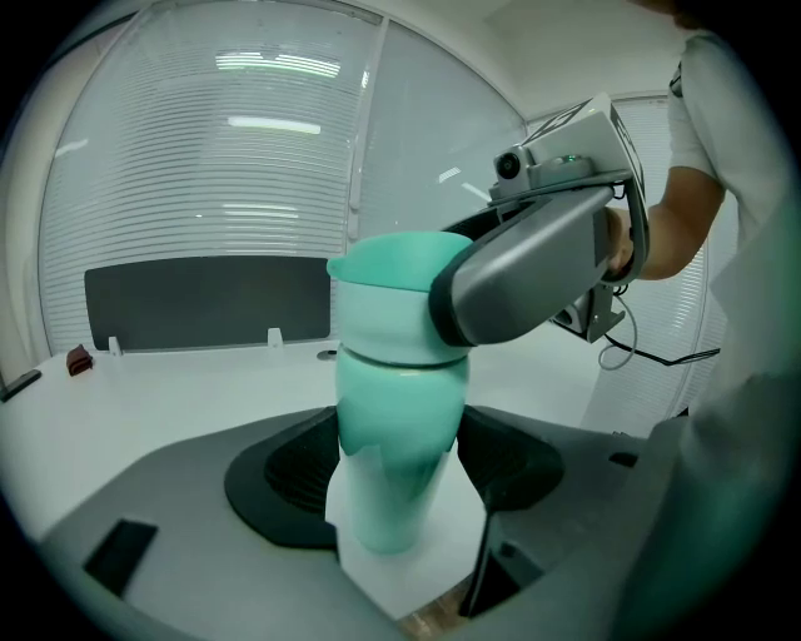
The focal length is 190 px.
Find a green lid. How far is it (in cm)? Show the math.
Position in the image: (407, 259)
Opposite edges: (399, 233), (399, 288)
Size in pixels = 288 − 233 = 55 px
Actual size ≈ 1.8 cm
Distance from the camera = focal length × actual size / size in pixels = 190 × 1.8 / 55 = 6.2 cm
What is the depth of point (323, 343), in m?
0.55
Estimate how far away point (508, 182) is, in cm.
10.0
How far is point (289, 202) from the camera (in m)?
0.45
